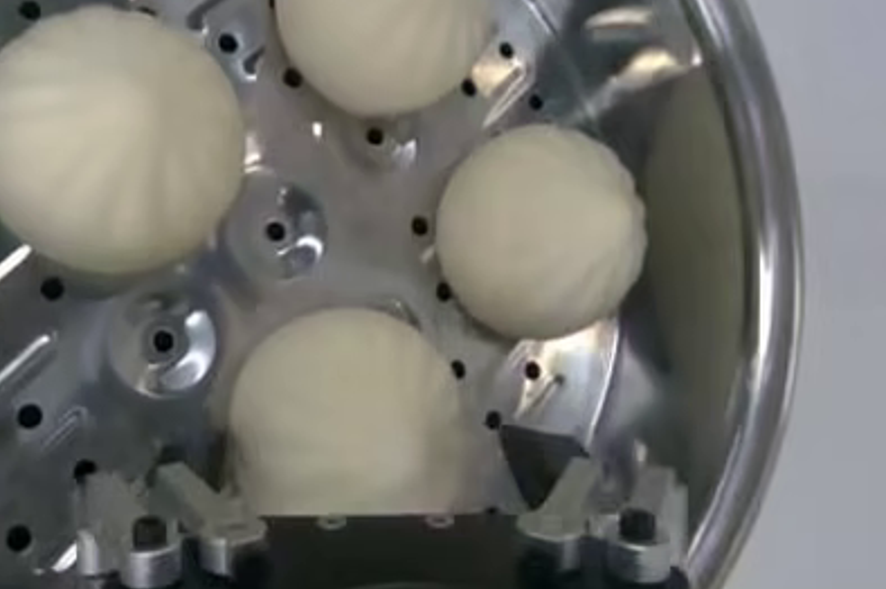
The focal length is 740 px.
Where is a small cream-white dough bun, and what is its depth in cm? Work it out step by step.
Position in the image: (106, 127)
Endpoints: (50, 254), (164, 25)
Apparent span = sqrt((164 - 50)^2 + (254 - 25)^2) = 256 px
Actual span: about 6.7 cm
Distance from the camera = focal length * actual span / apparent span = 740 * 6.7 / 256 = 19.4 cm
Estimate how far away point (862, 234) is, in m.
0.377
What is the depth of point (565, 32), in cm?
27.8
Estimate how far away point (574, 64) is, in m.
0.280
